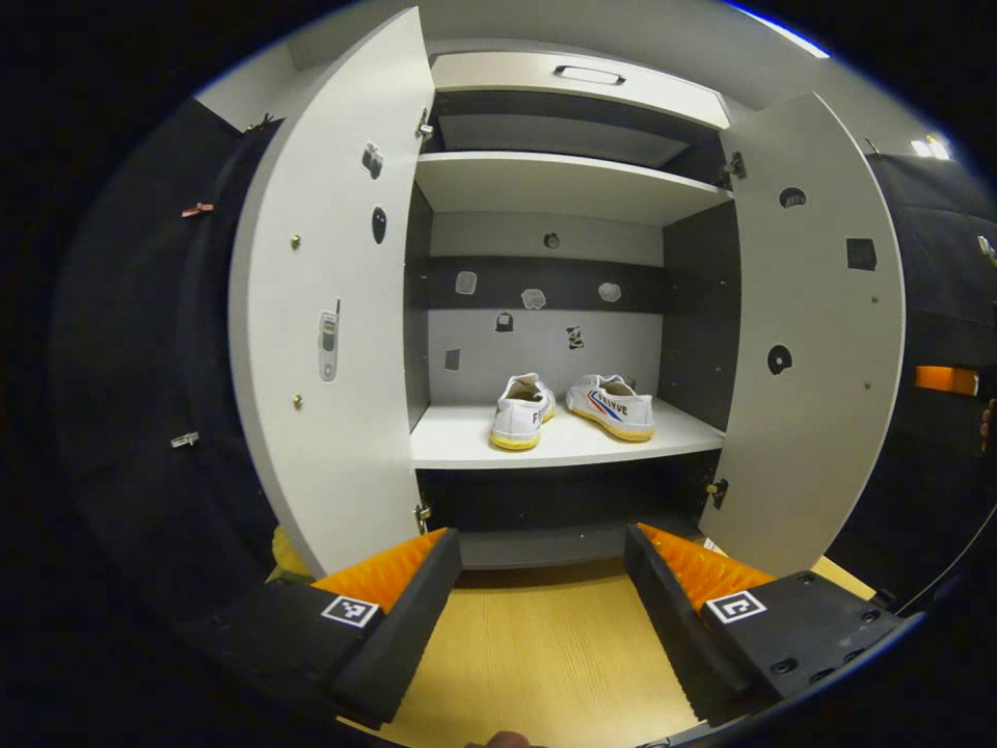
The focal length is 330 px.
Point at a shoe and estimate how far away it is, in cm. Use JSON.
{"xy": [526, 406], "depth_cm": 42.5}
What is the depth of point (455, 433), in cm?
47.0
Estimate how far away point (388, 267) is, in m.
0.289
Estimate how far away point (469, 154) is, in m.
0.356
